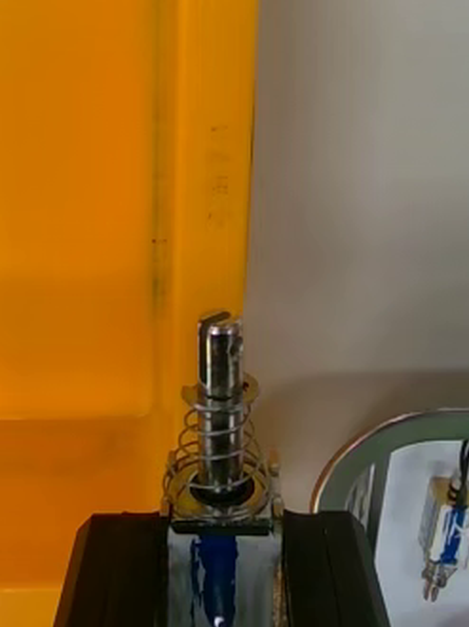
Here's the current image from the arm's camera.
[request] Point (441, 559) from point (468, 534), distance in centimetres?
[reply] 1.4
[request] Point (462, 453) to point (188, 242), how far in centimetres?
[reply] 16.3
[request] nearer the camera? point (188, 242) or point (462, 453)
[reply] point (188, 242)
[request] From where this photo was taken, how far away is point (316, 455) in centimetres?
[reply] 28.4
